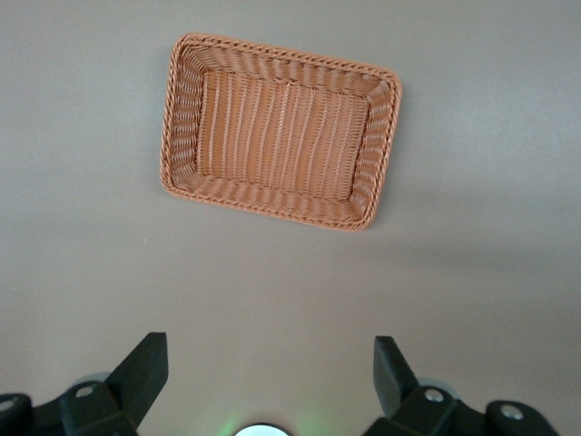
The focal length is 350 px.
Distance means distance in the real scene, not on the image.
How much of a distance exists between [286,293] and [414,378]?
1.769 feet

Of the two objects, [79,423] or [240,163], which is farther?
[240,163]

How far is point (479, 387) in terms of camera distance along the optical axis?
0.660 meters

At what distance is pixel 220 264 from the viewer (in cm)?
64.5

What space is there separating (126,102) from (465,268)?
654mm

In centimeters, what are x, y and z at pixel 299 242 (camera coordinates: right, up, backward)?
(1.0, -3.7, -62.7)

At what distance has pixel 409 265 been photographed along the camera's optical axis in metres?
0.622

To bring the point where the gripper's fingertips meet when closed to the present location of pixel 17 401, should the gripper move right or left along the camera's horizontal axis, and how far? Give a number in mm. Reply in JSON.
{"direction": "left", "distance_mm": 68}

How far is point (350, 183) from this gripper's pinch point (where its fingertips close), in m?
0.465

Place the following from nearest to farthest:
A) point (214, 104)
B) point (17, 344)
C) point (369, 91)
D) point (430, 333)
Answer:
1. point (369, 91)
2. point (214, 104)
3. point (430, 333)
4. point (17, 344)

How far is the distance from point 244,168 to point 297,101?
0.467 feet

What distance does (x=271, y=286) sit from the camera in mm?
647

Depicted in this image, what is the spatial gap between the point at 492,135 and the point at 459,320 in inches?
12.86

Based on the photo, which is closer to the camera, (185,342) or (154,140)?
(154,140)

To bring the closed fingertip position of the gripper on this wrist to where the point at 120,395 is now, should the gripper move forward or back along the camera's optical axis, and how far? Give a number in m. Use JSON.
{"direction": "back", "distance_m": 0.052}

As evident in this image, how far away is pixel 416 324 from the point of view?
64.3 centimetres

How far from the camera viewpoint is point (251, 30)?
562 millimetres

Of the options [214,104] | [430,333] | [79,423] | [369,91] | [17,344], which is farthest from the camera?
[17,344]

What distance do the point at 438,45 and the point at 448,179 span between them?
0.212 meters

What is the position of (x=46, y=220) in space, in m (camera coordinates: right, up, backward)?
(-0.460, 0.003, -0.650)

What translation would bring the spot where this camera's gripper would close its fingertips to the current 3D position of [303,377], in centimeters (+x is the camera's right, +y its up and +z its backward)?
(3.0, -23.9, -51.6)

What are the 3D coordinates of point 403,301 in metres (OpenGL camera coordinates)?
(0.200, -0.143, -0.636)

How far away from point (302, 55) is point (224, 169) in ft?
0.735

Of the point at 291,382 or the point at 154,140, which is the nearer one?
the point at 154,140

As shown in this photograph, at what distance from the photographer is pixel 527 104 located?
55.6cm

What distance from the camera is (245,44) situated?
0.511m

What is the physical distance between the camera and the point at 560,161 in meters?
0.570
